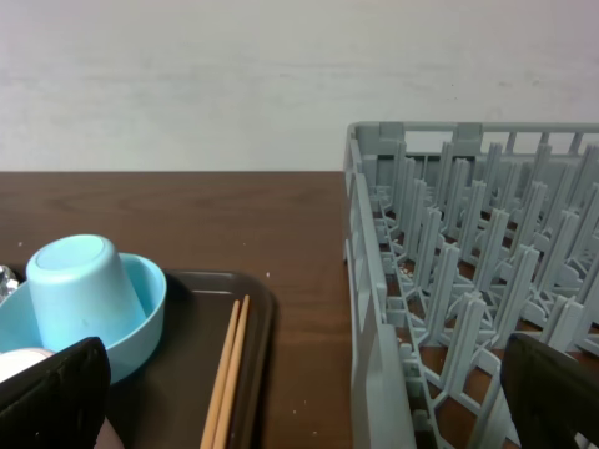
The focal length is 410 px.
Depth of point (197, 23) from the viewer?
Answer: It's 0.52 m away.
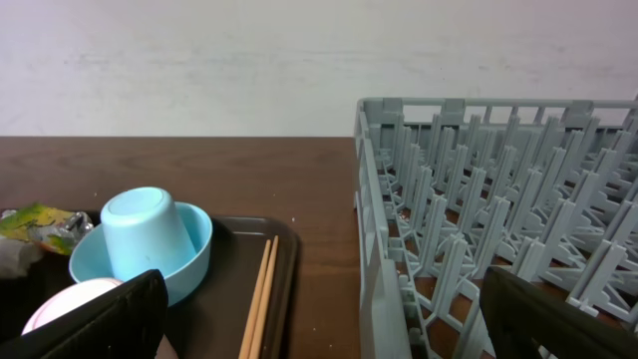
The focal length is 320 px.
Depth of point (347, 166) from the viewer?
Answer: It's 0.52 m away.
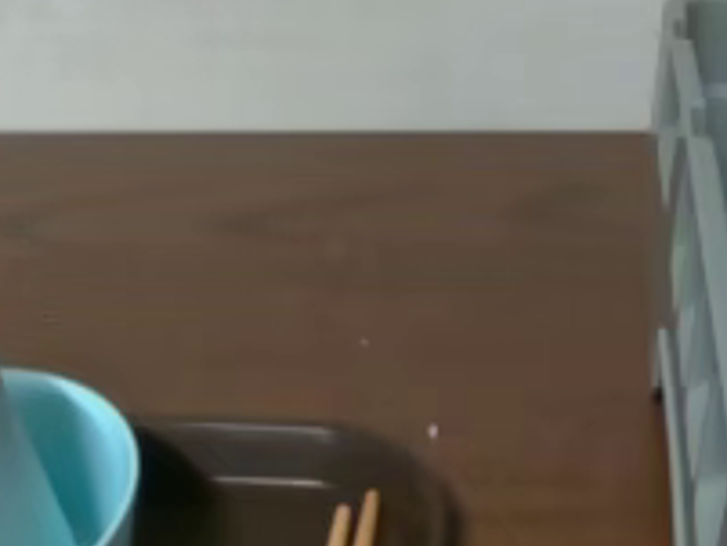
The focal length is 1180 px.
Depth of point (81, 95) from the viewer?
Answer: It's 0.65 m away.
